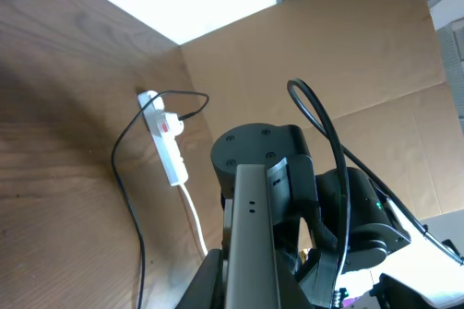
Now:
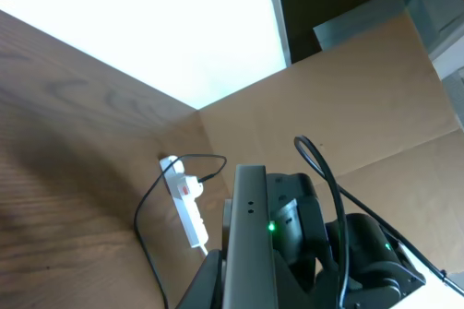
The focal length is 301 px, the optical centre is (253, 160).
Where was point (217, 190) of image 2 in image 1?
[198, 129]
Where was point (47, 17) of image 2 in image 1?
out of view
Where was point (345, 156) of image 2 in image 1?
[330, 103]
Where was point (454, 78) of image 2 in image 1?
[446, 31]
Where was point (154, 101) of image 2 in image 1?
[131, 29]
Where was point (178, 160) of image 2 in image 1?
[158, 96]
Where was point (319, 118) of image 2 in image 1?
[307, 62]
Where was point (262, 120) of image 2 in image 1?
[248, 60]
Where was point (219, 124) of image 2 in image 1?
[202, 61]
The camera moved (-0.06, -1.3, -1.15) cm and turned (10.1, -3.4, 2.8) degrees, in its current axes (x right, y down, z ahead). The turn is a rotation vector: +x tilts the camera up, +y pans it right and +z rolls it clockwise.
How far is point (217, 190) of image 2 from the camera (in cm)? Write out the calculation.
Same point in image 1: (198, 129)
Lens distortion: small
Without the rotation = (198, 129) rotated by (-10.1, 3.4, -2.8) degrees = (216, 185)
Shift in y = 185 - 190 = -5 px, too small to triangulate
Depth by eye ≈ 96.9 cm
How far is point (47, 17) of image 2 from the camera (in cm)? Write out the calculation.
Same point in image 1: out of view, so can't triangulate
Depth by eye ≈ 43.9 cm
